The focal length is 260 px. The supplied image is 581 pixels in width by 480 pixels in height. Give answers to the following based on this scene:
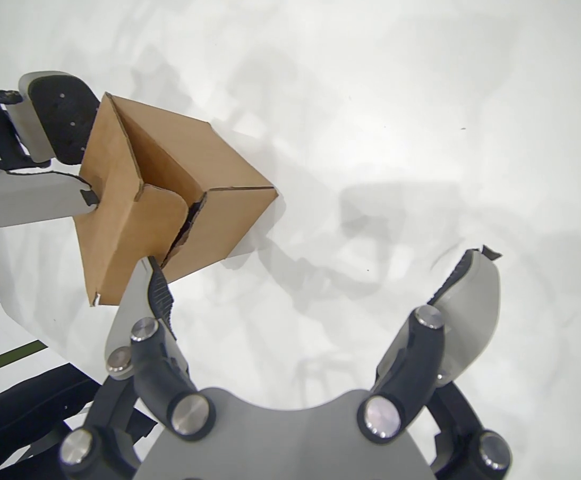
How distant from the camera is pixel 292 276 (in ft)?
0.673

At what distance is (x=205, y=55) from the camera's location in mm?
194

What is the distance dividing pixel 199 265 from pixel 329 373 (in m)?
0.138

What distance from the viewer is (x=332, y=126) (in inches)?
6.72

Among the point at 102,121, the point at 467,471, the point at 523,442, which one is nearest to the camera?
the point at 467,471

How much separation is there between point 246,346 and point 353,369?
0.100 metres

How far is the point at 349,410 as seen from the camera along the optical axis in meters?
0.061

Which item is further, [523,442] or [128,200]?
[523,442]

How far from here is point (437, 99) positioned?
0.145 metres

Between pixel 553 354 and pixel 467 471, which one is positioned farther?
pixel 553 354

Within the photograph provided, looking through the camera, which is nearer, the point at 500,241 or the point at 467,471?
the point at 467,471

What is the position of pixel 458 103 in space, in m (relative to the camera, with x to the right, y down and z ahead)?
(0.098, -0.080, 0.141)

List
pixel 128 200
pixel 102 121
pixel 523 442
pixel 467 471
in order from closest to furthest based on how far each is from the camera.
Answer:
pixel 467 471 → pixel 128 200 → pixel 102 121 → pixel 523 442

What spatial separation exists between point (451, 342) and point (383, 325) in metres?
0.118

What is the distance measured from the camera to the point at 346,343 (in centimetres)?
20.0

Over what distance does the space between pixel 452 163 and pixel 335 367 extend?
17.3cm

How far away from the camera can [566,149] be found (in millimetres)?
126

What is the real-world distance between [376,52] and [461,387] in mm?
234

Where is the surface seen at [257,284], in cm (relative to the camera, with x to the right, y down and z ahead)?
(-2.9, 3.7, 21.9)

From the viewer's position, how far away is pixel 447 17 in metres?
0.133

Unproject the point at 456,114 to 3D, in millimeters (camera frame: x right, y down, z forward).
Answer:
(98, -75, 143)

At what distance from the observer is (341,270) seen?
0.619ft

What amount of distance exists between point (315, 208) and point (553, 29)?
17.0 cm
